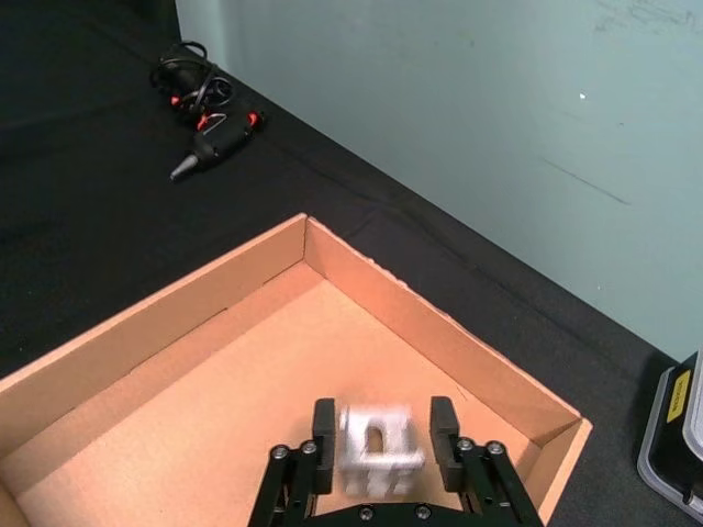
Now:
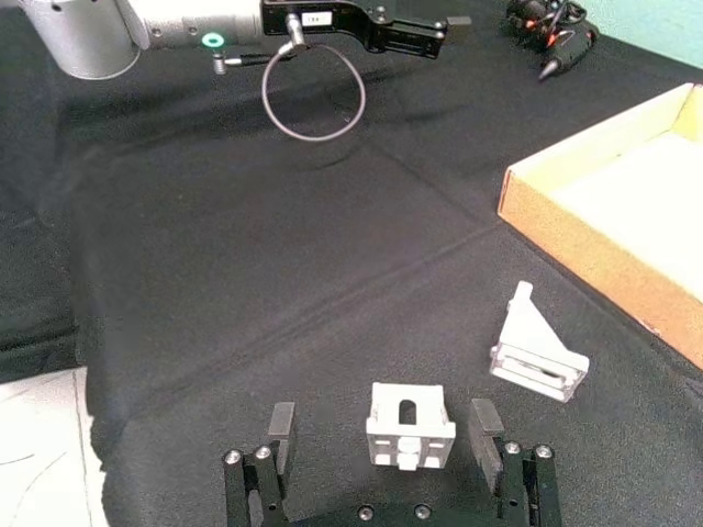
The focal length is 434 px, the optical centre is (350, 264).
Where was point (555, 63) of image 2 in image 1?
[193, 158]
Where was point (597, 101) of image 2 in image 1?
[238, 211]
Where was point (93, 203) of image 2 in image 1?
out of view
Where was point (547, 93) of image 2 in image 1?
[180, 200]
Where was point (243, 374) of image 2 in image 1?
out of view
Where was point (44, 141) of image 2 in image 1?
out of view
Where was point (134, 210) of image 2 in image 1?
out of view
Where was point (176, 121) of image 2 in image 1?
out of view
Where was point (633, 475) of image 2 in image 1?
out of view
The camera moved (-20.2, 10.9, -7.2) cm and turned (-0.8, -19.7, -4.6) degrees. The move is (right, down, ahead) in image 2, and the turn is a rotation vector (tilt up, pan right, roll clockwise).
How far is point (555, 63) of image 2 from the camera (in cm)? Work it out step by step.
Match in image 1: (193, 158)
Lens distortion: small
Corrected for the turn = (193, 158) rotated by (0.8, 19.7, 4.6) degrees = (357, 152)
Disparity in x = 357 - 555 = -198 px
Pixels from centre = 357 - 350 = 7 px
Depth = (focal length × move right - pixels from centre × move ahead) / disparity = (434 × (-20.2) - 7 × (-7.2)) / (-198) = (-8766.8 - (-50.4)) / (-198) = -8716.4 / (-198) = 44.0 cm
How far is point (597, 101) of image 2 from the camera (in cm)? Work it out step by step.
Match in image 1: (238, 211)
Lens distortion: small
Corrected for the turn = (238, 211) rotated by (0.8, 19.7, 4.6) degrees = (394, 204)
Disparity in x = 394 - 597 = -203 px
Pixels from centre = 394 - 350 = 44 px
Depth = (focal length × move right - pixels from centre × move ahead) / disparity = (434 × (-20.2) - 44 × (-7.2)) / (-203) = (-8766.8 - (-316.8)) / (-203) = -8450 / (-203) = 41.6 cm
